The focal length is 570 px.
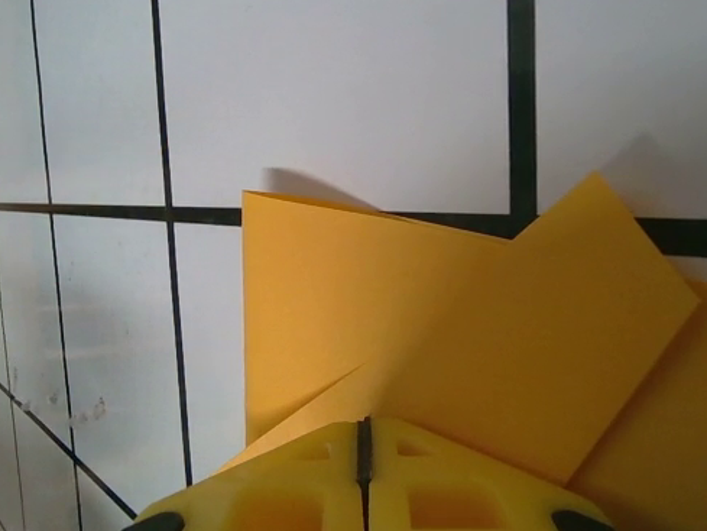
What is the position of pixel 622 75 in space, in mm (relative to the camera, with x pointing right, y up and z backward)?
(30, 21, -62)

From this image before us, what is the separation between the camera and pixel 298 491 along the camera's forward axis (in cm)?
7.1

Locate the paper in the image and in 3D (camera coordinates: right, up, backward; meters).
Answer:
(470, 323), at (0.016, -0.008, -0.078)

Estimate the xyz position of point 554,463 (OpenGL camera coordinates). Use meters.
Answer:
(0.025, -0.025, -0.072)

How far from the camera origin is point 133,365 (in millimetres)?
175

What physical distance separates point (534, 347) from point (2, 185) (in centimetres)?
27.7

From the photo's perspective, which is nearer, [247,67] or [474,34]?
[474,34]

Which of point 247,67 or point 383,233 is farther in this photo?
point 247,67

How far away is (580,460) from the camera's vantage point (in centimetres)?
7.0

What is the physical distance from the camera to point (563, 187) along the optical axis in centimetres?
6.9

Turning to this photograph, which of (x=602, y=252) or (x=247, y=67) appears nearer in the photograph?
(x=602, y=252)

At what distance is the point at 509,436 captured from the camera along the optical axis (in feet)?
0.25

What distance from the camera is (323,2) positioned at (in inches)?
3.73

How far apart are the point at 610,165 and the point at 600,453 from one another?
0.03 meters

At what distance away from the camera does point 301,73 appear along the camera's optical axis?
0.10 meters

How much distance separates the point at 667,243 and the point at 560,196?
13 millimetres

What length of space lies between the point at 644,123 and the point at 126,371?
163 millimetres

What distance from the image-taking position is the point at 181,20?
12.9 centimetres
